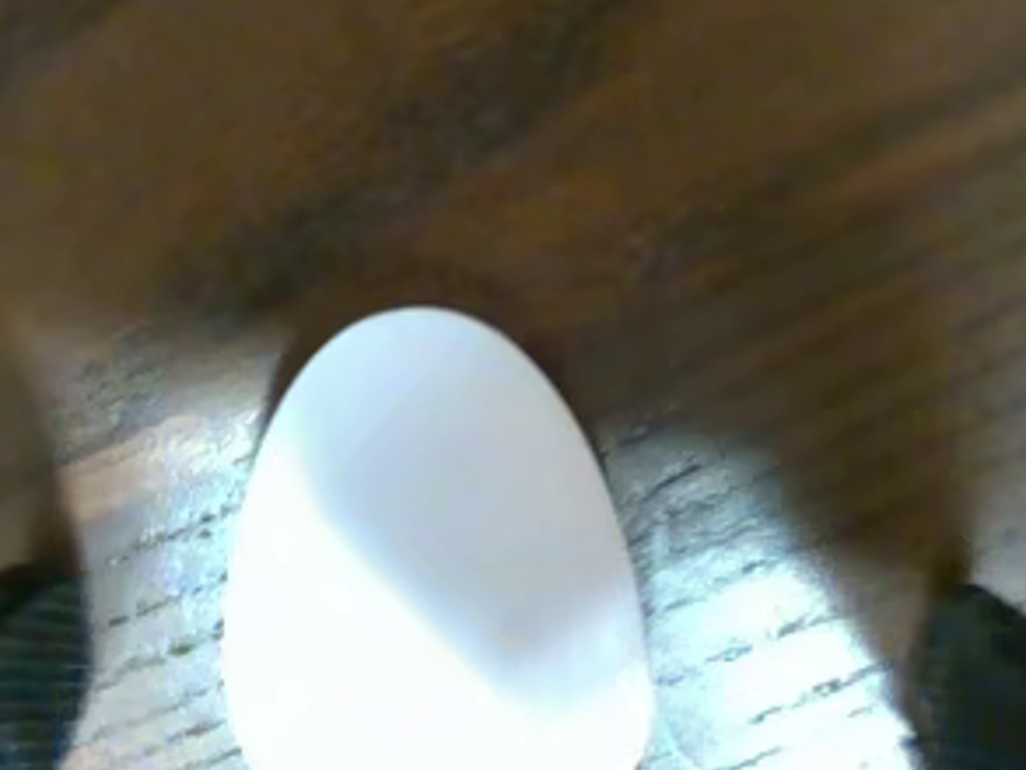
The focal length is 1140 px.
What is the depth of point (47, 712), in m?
0.093
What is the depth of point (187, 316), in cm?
8.8
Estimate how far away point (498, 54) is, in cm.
8.0
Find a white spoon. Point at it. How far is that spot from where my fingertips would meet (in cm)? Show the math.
Where the fingertips would meet: pixel (487, 668), depth ≈ 9.5 cm
White spoon: pixel (435, 659), depth ≈ 8.8 cm
Ahead = object depth - fingertip depth = 8.8 - 9.5 = -0.7 cm
Right of the fingertips ≈ -0.4 cm
Down from the fingertips ≈ -0.3 cm
Distance = √(ahead² + right² + down²) = √((-0.7)² + (-0.4)² + (-0.3)²) = 0.9 cm
